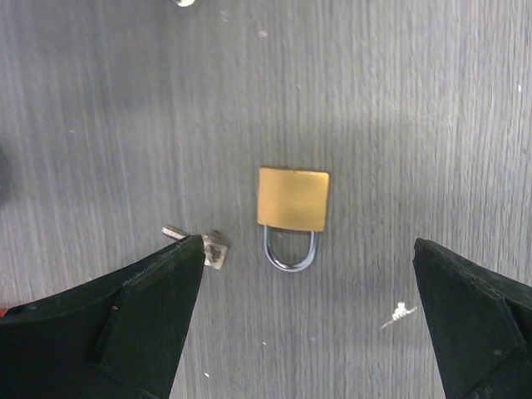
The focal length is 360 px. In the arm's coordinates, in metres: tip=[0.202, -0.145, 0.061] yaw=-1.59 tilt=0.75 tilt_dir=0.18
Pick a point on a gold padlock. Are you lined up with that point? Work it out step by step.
Gold padlock: pixel (293, 190)
Where the gripper would land if it went straight down: (321, 225)
Offset right in the image ≈ -0.014 m
Offset up in the image ≈ 0.018 m
Image right, in the arm's axes = (cos(yaw), sin(yaw)) = (cos(-1.59), sin(-1.59)) = (-0.019, -1.000)
Image up, in the arm's axes = (-sin(yaw), cos(yaw)) = (1.000, -0.019)
Move = offset right × image right + offset up × image up = -0.014 × (-0.019, -1.000) + 0.018 × (1.000, -0.019) = (0.018, 0.014) m
New position = tip + move = (0.202, -0.145) + (0.018, 0.014) = (0.220, -0.131) m
Length of the move = √(0.018² + 0.014²) = 0.023 m
Lined up (within 0.02 m)? 0.023 ≥ 0.02, so no
